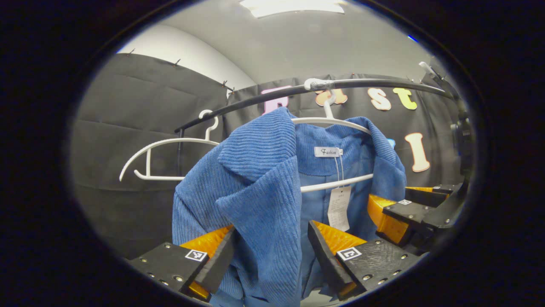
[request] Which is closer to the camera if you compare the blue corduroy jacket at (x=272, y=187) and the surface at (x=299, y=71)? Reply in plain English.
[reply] Depth-wise, of the blue corduroy jacket at (x=272, y=187) and the surface at (x=299, y=71), the nearer is the blue corduroy jacket at (x=272, y=187).
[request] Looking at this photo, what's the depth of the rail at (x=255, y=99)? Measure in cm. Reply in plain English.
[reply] Along the camera's viewing axis, the rail at (x=255, y=99) is 26.7 centimetres out.
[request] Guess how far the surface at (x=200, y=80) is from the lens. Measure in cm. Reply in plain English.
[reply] The surface at (x=200, y=80) is at a depth of 99.3 centimetres.
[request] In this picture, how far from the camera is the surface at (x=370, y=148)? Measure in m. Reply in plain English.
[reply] Along the camera's viewing axis, the surface at (x=370, y=148) is 0.208 metres out.
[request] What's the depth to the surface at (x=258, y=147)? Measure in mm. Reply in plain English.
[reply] The surface at (x=258, y=147) appears at a camera distance of 129 millimetres.
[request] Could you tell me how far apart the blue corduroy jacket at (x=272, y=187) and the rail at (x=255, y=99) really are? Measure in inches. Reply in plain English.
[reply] The estimated distance from the rail at (x=255, y=99) to the blue corduroy jacket at (x=272, y=187) is 9.1 inches.
